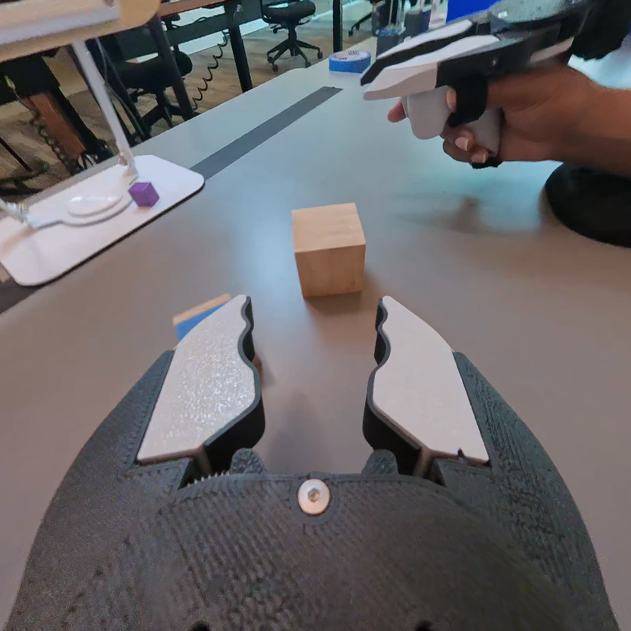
pixel (328, 43) depth estimate:
346.5 cm
pixel (76, 79) depth estimate:
307.0 cm
pixel (182, 554) depth estimate:
4.3 cm
pixel (257, 51) depth estimate:
363.3 cm
pixel (569, 150) depth estimate:
23.2 cm
pixel (230, 337) depth estimate:
9.6 cm
